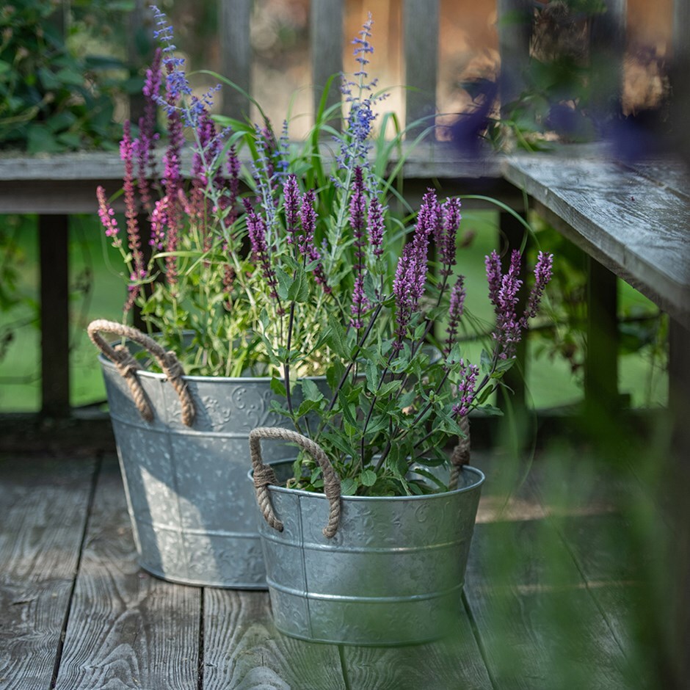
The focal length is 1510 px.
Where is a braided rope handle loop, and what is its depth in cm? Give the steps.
Location: (269, 476)
Edge pixels: (250, 432), (338, 522)
Size in the image = √((338 − 250)² + (522 − 432)²) = 126 px
Actual size ≈ 14.6 cm
Depth = focal length × actual size ÷ size in the image = 1510 × 14.6 ÷ 126 = 175.0 cm
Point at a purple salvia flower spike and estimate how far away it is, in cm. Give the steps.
Location: (455, 312)
Edge pixels: (447, 354), (461, 275)
Size in the image = √((461 − 447)² + (354 − 275)²) = 80 px
Actual size ≈ 9.7 cm
Depth = focal length × actual size ÷ size in the image = 1510 × 9.7 ÷ 80 = 183.1 cm
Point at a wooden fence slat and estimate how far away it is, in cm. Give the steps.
Location: (54, 316)
Edge pixels: (53, 216), (56, 415)
Size in the image = √((56 − 53)² + (415 − 216)²) = 199 px
Actual size ≈ 35.1 cm
Depth = focal length × actual size ÷ size in the image = 1510 × 35.1 ÷ 199 = 266.3 cm
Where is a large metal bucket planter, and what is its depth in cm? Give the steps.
Location: (188, 466)
Edge pixels: (135, 329), (223, 585)
Size in the image = √((223 − 135)² + (585 − 329)²) = 271 px
Actual size ≈ 35.6 cm
Depth = focal length × actual size ÷ size in the image = 1510 × 35.6 ÷ 271 = 198.4 cm
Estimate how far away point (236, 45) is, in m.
2.411
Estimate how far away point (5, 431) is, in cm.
262.7
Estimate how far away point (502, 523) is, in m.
0.982
